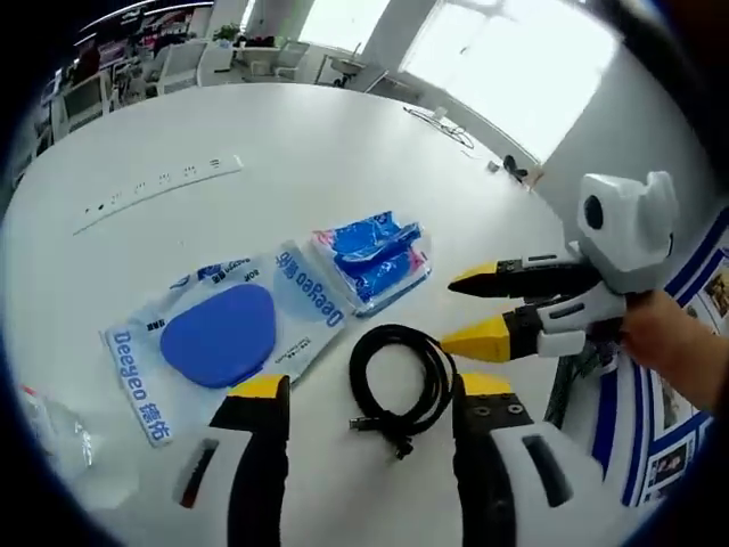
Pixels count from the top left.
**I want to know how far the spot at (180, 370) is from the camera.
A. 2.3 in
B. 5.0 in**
B

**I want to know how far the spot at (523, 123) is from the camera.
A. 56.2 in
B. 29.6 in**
A

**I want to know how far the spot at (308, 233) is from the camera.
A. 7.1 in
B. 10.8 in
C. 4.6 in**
B

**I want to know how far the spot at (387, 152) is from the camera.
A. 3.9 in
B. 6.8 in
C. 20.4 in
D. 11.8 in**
C

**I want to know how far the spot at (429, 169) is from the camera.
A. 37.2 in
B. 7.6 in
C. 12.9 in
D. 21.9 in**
D

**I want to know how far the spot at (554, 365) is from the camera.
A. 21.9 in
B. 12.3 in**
B

